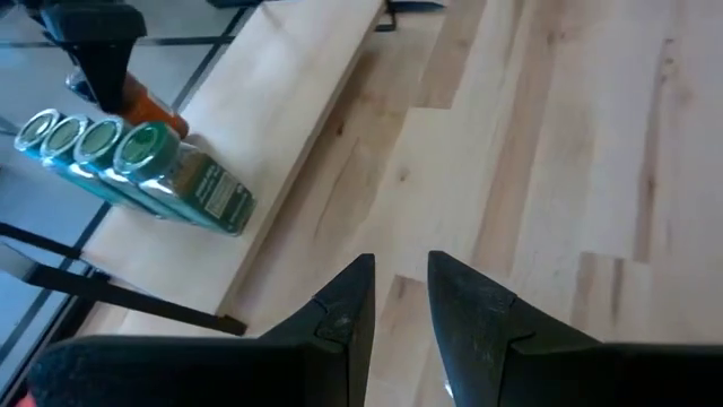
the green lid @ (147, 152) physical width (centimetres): 4.2
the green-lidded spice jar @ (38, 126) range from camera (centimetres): 30.6
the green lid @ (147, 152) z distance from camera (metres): 0.242
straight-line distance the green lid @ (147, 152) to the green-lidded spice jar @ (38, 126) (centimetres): 14.9
